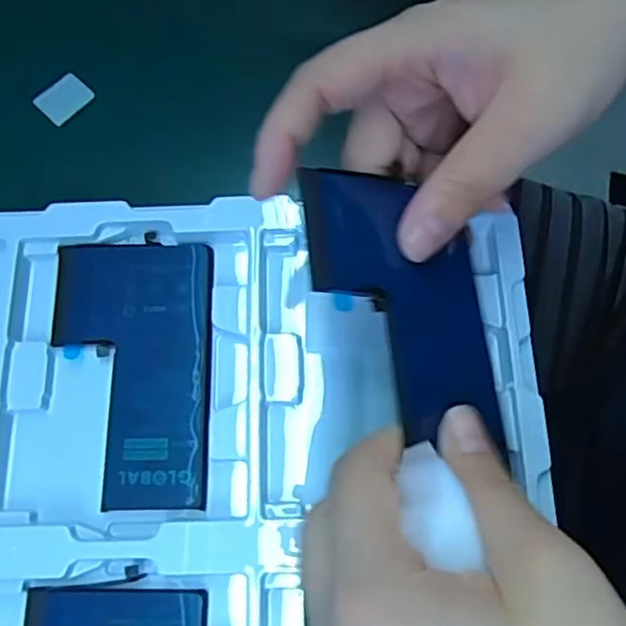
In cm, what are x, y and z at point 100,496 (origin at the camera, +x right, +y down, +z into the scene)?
(-8.2, 7.1, 25.2)

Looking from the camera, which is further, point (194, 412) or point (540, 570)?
point (194, 412)

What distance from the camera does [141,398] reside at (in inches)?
10.28

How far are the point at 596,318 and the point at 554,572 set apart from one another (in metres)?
0.28

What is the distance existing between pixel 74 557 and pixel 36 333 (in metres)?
0.09

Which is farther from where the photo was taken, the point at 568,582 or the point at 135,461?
the point at 135,461

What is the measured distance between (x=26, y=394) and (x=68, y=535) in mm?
59

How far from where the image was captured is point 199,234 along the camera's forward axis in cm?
27.8

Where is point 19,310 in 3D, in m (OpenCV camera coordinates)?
(-0.123, -0.001, 0.272)

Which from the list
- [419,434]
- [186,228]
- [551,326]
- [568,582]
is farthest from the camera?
[551,326]

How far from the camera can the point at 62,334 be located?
27.2 centimetres

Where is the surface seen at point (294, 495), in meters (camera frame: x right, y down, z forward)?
(-0.007, 0.070, 0.250)

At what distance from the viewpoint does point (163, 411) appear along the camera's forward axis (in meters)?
0.26

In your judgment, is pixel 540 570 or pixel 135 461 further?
pixel 135 461

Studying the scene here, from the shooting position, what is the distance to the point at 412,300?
22.2 centimetres

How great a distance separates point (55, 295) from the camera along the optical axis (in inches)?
10.92

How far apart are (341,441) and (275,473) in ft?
0.09

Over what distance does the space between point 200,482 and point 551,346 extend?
0.26 m

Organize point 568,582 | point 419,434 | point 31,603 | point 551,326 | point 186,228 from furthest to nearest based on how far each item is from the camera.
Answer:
point 551,326, point 186,228, point 31,603, point 419,434, point 568,582

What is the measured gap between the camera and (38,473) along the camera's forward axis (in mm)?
258

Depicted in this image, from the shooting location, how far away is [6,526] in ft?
0.79

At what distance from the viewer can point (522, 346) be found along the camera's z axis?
0.26 m

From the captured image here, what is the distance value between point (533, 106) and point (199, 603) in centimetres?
20.7
